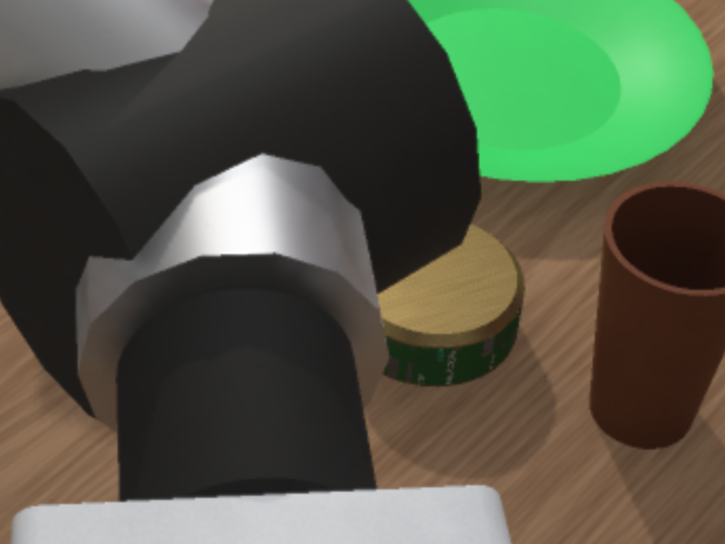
[request] How far is the plate @ [555, 53] from where the picture was taken? Report lengths in cm. Use a full sentence.
[reply] The distance between the camera and the plate @ [555, 53] comes out to 94.0cm.
[request] What is the direct line distance between the plate @ [555, 53] and the point at [608, 150]? Report lengths in cm. Use a full sentence.
[reply] A straight line from the plate @ [555, 53] to the point at [608, 150] would be 9.4cm long.
[request] the point at [202, 160] further than 17cm from cam
(yes/no)
[reply] Yes.
[request] Does the point at [541, 442] lie farther from the camera than the point at [570, 139]? (yes/no)
[reply] No.
[request] Report the depth difference of the point at [637, 177] with respect to the point at [608, 505]. Report lengths in cm. Use a full sentence.
[reply] The point at [637, 177] is more remote from the camera than the point at [608, 505] by 15.2cm.
[request] The point at [608, 150] is less than 60cm from camera, true? (yes/no)
[reply] No.
[request] distance from camera to the point at [200, 122]? Report lengths in cm. Use a full sentence.
[reply] In camera coordinates, the point at [200, 122] has a depth of 41.5cm.
